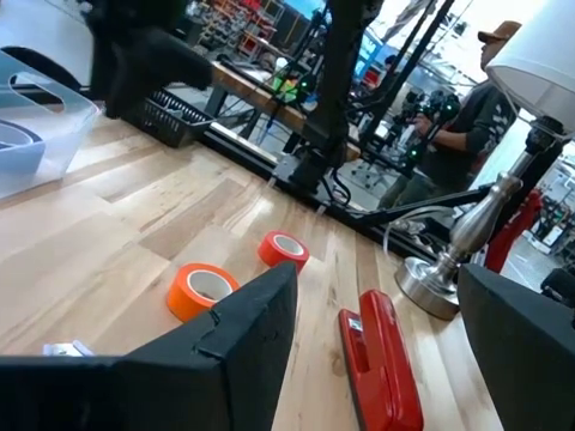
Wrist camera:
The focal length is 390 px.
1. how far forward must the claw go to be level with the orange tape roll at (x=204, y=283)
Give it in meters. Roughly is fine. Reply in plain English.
The orange tape roll at (x=204, y=283) lies ahead of the gripper tips, along the gripper axis, by 0.23 m.
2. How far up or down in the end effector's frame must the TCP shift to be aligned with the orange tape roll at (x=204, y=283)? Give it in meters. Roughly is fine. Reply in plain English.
The TCP, moving up or down in the tool frame to center on the orange tape roll at (x=204, y=283), needs to go 0.13 m down.
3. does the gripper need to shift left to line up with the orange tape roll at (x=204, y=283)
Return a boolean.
true
